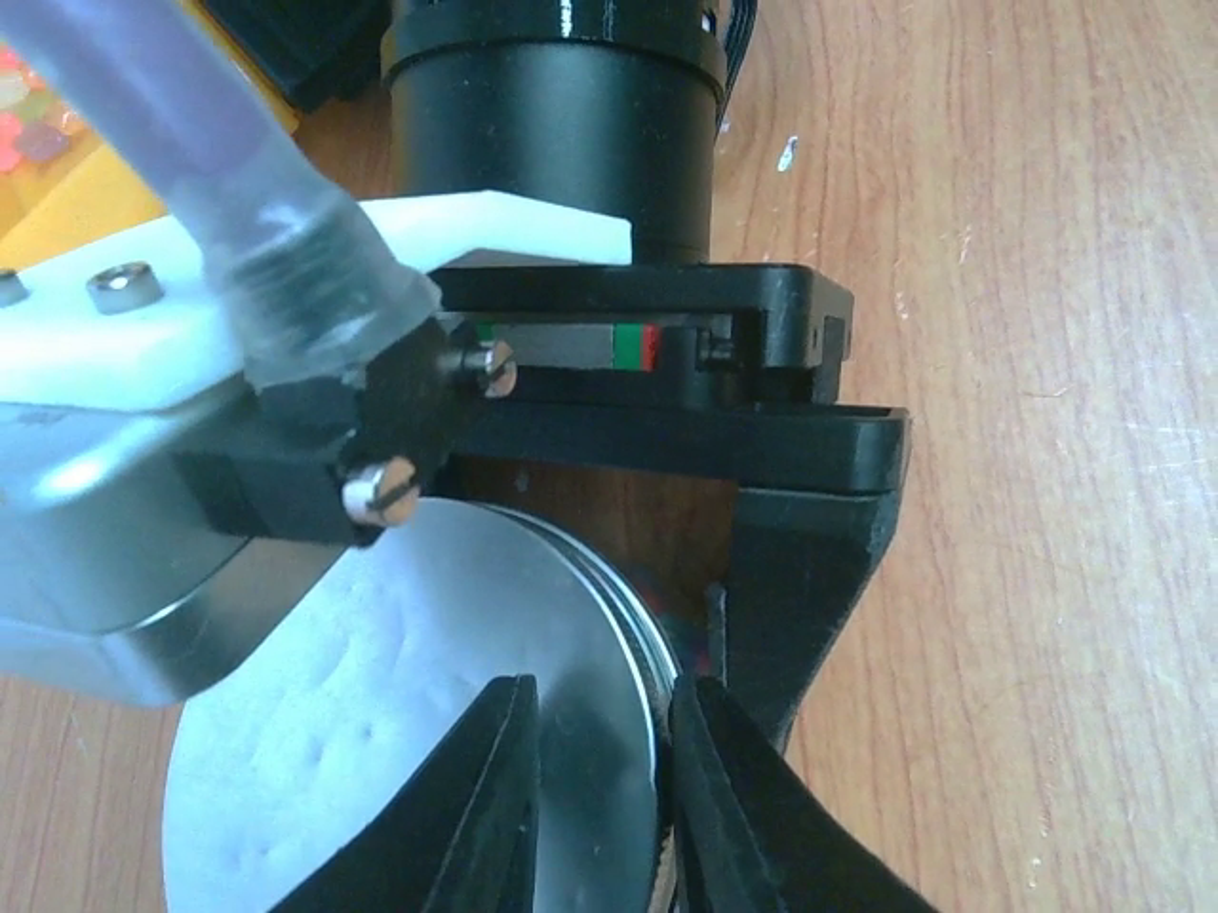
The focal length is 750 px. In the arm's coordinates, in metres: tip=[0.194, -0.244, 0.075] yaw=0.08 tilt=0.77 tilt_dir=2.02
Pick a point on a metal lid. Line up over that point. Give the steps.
Metal lid: at (471, 594)
Spot straight below the gripper: (608, 728)
Offset right in the picture ≈ -0.022 m
Offset up in the picture ≈ 0.018 m
Picture right, in the arm's axes = (cos(yaw), sin(yaw)) = (cos(0.08), sin(0.08)) = (0.997, 0.080)
Picture up, in the arm's axes = (-sin(yaw), cos(yaw)) = (-0.080, 0.997)
Move = offset right * picture right + offset up * picture up = -0.022 * (0.997, 0.080) + 0.018 * (-0.080, 0.997) = (-0.023, 0.016) m
Goal = tip + move = (0.194, -0.244) + (-0.023, 0.016) = (0.171, -0.228) m
Distance to move = sqrt((-0.023)^2 + 0.016^2) = 0.028 m
Lined up before the move (within 0.02 m)? 0.028 >= 0.02, so no
